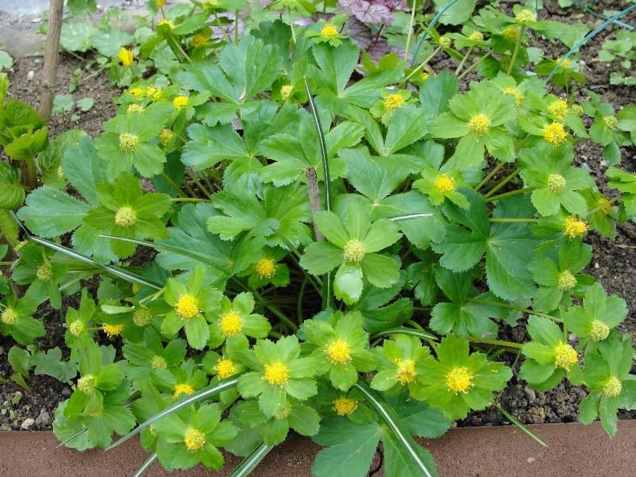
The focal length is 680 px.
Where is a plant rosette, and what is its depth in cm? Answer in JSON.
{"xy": [353, 251], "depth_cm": 36.4}
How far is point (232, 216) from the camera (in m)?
0.405
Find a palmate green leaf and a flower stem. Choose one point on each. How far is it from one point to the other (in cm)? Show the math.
Palmate green leaf: pixel (493, 242), depth ≈ 41.6 cm
Flower stem: pixel (515, 308), depth ≈ 41.1 cm
Gap in the image plane ≈ 4.1 cm
Depth gap = 41.6 − 41.1 = 0.5 cm
Distance = √(gap in the image plane² + depth gap²) = √(4.1² + 0.5²) = 4.1 cm
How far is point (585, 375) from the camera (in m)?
0.357
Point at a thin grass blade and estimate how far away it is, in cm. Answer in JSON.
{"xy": [181, 405], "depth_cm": 34.9}
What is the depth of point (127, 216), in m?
0.383
